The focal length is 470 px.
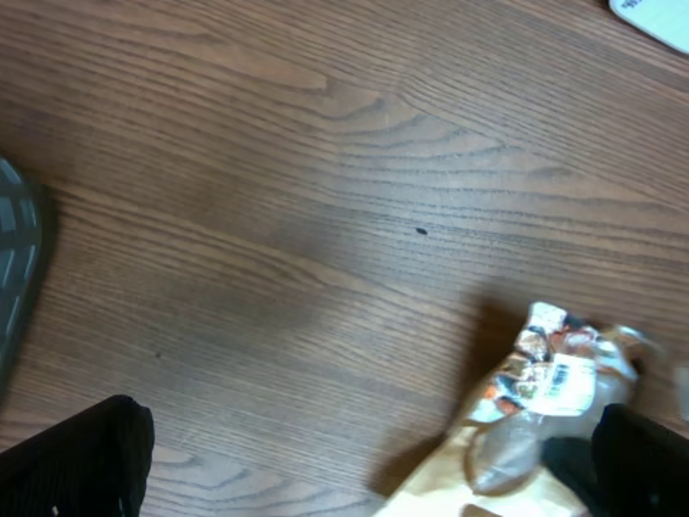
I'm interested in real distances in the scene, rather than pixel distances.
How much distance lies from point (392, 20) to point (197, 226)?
193 millimetres

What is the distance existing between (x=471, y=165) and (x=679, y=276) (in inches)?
7.48

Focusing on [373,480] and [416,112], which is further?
[373,480]

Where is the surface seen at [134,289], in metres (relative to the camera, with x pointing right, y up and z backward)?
(-0.144, -0.021, -0.328)

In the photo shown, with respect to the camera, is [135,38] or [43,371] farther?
[43,371]

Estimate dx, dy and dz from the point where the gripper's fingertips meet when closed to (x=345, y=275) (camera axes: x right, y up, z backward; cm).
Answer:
(-0.4, 2.2, -23.9)

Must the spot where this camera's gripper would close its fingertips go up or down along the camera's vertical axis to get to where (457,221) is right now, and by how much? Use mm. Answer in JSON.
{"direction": "up", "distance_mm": 60}

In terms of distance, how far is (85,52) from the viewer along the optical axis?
0.308 m

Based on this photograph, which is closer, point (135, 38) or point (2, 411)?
point (135, 38)

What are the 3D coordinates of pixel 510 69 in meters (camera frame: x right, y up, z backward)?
(0.117, 0.133, -0.323)

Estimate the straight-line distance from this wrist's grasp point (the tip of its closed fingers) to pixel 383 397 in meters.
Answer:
0.263

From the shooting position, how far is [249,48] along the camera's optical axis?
0.313 metres

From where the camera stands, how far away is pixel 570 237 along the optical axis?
340 mm

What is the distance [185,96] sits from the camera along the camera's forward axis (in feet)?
1.032

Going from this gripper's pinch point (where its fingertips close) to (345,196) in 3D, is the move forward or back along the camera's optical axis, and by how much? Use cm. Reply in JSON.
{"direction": "forward", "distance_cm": 23.3}

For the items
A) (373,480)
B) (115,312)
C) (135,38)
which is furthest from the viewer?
(373,480)

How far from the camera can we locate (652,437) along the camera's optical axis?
7.5 centimetres

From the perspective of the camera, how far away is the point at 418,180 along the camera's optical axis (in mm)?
329

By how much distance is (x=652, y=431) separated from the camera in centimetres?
7.6

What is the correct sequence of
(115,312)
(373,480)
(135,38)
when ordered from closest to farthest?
(135,38)
(115,312)
(373,480)

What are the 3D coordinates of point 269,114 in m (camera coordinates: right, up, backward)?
(-0.051, 0.098, -0.319)

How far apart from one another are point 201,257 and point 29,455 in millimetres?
265

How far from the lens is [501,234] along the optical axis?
0.337 meters

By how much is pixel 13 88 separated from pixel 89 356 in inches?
7.20

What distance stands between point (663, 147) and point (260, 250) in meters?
0.308

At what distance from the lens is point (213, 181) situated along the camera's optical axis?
322mm

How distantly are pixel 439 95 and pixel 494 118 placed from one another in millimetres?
43
